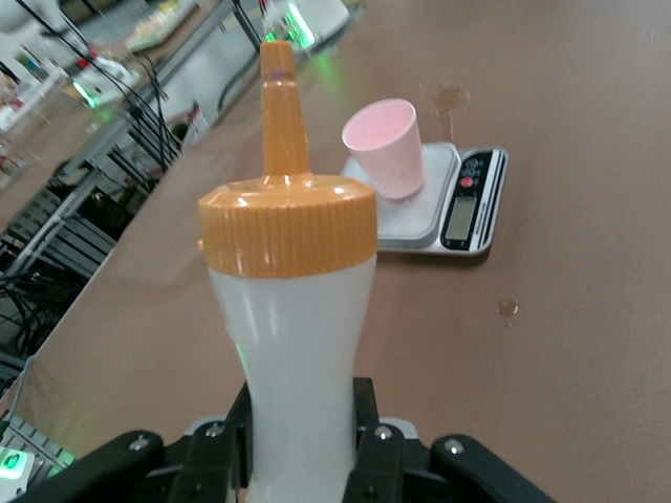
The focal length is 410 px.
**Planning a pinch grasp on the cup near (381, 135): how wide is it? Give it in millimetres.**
Approximately 68 millimetres.

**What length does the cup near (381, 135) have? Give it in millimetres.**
Approximately 102 millimetres.

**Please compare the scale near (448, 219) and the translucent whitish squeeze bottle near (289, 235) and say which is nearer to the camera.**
The translucent whitish squeeze bottle.

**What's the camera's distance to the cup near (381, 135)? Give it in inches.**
Approximately 16.2 inches.

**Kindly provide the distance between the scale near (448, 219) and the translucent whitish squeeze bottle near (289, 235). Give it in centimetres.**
Approximately 35.3 centimetres.

